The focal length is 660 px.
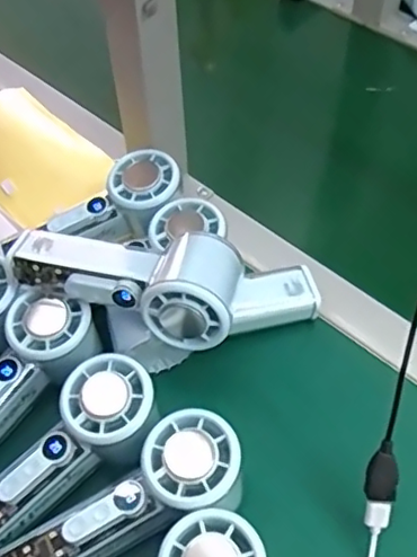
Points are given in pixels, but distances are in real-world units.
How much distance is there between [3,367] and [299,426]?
0.686 ft

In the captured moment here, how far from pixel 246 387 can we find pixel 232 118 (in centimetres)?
70.9

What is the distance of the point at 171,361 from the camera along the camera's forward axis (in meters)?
0.492

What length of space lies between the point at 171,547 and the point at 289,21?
26.08 inches

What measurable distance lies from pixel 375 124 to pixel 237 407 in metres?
0.491

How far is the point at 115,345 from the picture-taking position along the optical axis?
44.5cm

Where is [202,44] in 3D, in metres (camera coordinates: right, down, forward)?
(-0.010, -0.357, 0.990)

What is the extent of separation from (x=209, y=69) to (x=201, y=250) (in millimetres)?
672

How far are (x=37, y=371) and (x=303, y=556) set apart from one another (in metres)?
0.211

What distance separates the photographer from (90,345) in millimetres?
443

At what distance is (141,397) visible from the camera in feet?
1.353

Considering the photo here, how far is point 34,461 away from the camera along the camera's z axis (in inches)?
16.00

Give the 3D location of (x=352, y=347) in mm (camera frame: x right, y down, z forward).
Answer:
(108, 52, 502)

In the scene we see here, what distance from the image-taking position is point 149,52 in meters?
0.464

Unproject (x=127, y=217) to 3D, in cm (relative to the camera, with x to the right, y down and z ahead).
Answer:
(-6.4, -4.9, 52.1)

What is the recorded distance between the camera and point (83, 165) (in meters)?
0.674

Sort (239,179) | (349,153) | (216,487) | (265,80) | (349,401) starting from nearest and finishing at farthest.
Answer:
(216,487) → (349,401) → (349,153) → (265,80) → (239,179)

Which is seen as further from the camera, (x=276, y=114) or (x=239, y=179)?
(x=239, y=179)

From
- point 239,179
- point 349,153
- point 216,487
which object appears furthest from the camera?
point 239,179

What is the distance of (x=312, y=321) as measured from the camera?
1.658 ft

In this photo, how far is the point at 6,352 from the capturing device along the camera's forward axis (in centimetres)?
45.1

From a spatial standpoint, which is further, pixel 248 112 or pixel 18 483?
pixel 248 112

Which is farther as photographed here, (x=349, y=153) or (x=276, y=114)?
(x=276, y=114)
